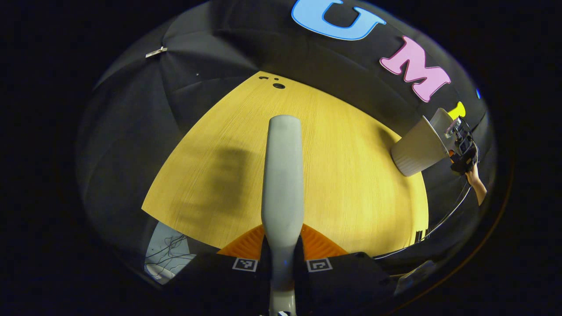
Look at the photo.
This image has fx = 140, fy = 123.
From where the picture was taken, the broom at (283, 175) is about 11 centimetres away.
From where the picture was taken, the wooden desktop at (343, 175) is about 31 centimetres away.
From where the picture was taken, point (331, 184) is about 29 centimetres away.
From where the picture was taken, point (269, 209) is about 10 centimetres away.
